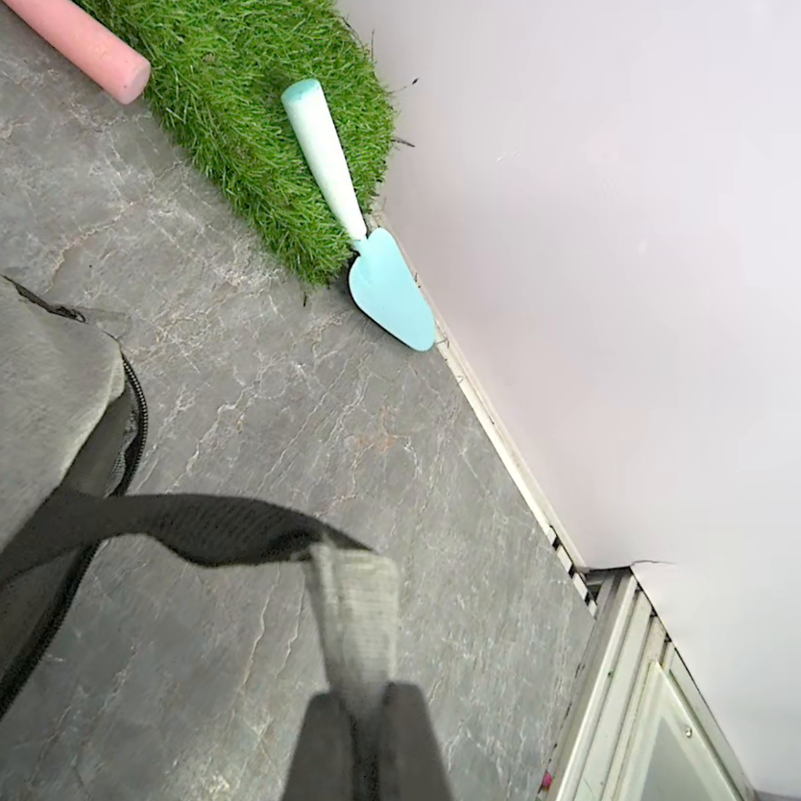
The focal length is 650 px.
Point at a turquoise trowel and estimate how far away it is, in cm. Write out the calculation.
Position in the image: (382, 284)
Endpoints: (287, 89), (414, 349)
Size in the image = √((414 - 287)² + (349 - 89)²) = 289 px
Actual size ≈ 19.0 cm
Distance = focal length · actual size / size in the image = 650 · 19.0 / 289 = 42.7 cm
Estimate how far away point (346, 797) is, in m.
0.072
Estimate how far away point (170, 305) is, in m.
0.363
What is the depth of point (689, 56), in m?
0.398
